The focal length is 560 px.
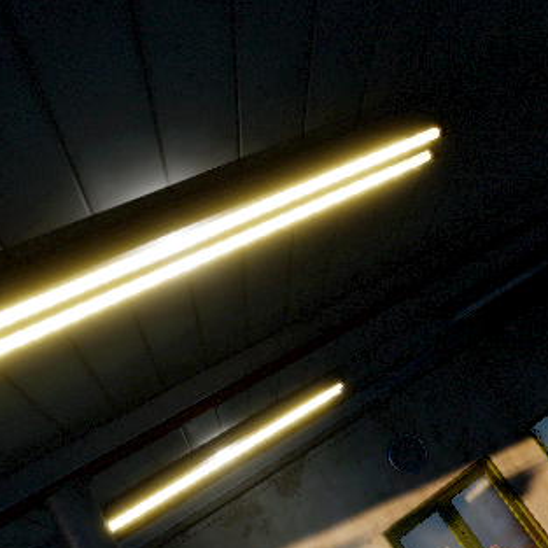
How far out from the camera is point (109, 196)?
2.36 m

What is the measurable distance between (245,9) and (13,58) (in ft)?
2.41

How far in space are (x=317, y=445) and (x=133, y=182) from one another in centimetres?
612

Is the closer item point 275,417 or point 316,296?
point 316,296

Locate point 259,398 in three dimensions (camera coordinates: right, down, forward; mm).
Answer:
(-110, 1233, 5509)

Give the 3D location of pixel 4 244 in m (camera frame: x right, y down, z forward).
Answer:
(-0.97, -0.10, 2.27)

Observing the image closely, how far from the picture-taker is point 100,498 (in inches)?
206

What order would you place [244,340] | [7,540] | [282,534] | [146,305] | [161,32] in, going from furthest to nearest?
[282,534]
[7,540]
[244,340]
[146,305]
[161,32]

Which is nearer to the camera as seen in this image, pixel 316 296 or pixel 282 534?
pixel 316 296

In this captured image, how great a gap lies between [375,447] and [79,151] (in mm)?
6665

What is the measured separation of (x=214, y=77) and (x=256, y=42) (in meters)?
0.20

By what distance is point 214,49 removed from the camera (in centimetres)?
206

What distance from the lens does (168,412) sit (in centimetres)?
402

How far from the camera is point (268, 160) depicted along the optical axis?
267 cm

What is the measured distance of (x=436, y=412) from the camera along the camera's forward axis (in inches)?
315

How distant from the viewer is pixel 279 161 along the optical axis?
2.66 metres

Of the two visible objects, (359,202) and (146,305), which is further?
(359,202)

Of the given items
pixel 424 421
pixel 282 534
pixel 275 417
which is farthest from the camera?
pixel 424 421

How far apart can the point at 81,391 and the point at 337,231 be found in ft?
5.93

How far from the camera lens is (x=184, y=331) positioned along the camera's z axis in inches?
141

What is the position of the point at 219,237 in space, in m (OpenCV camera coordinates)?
(-0.23, -0.16, 2.74)

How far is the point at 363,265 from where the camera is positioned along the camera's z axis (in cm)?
428

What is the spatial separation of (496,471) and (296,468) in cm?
290
